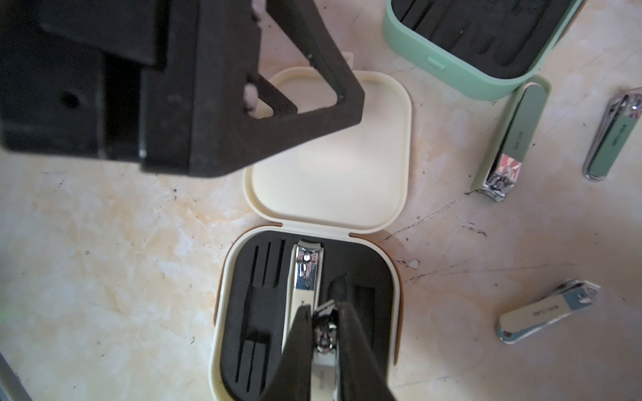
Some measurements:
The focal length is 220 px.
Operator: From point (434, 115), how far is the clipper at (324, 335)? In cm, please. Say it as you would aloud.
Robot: Fifteen centimetres
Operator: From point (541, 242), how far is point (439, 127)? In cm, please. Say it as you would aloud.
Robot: Nine centimetres
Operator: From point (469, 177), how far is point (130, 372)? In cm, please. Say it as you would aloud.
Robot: Twenty-six centimetres
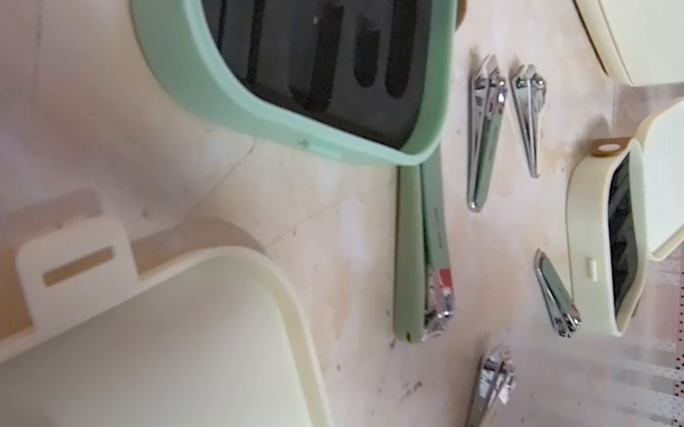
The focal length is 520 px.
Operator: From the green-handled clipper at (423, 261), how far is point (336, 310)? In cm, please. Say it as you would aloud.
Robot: Four centimetres
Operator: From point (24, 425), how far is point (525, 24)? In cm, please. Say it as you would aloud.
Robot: Twenty-eight centimetres
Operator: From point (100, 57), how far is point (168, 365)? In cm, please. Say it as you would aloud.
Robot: Six centimetres
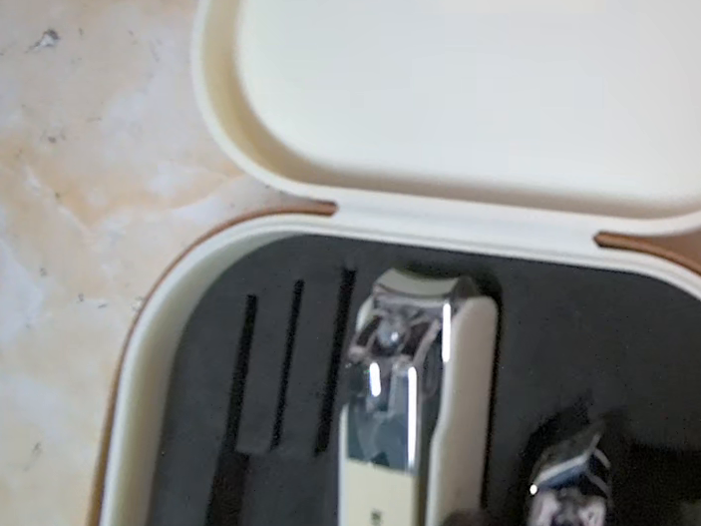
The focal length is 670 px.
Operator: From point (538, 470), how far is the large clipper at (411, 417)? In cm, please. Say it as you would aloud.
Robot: Two centimetres
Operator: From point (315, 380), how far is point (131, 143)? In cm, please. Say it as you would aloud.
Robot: Six centimetres
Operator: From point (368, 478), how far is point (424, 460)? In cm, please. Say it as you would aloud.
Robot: One centimetre
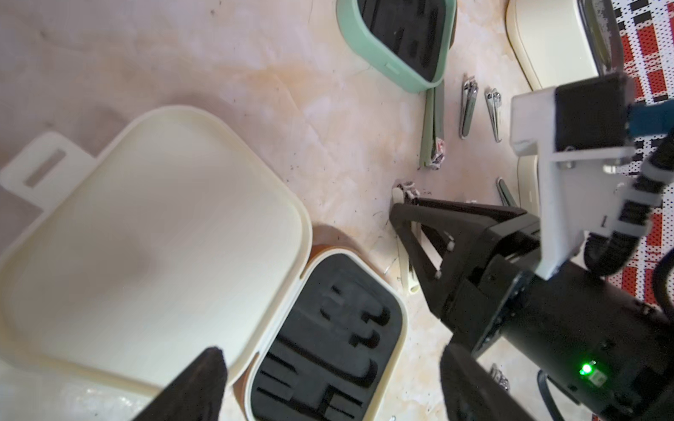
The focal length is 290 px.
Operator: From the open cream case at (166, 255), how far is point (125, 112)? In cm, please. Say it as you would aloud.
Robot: Seven centimetres
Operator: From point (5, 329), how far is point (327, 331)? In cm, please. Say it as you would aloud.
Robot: Fifteen centimetres
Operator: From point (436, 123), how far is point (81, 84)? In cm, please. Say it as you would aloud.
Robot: Twenty-four centimetres
